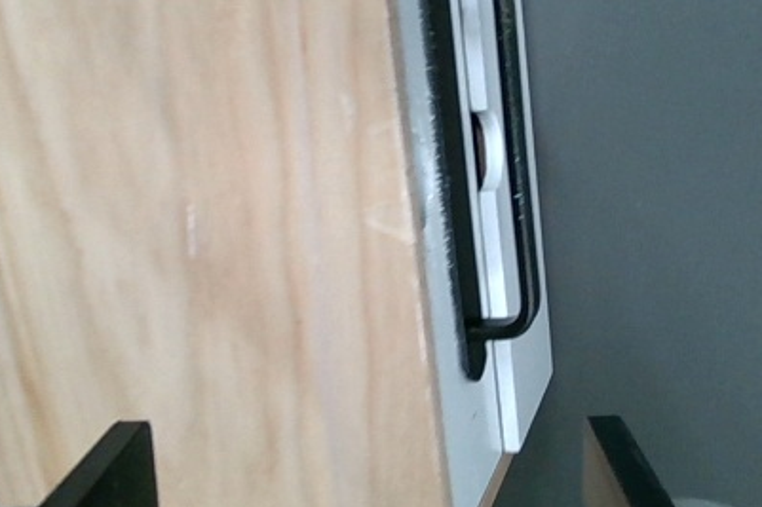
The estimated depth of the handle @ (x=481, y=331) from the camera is 32.8 centimeters.
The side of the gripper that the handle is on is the right.
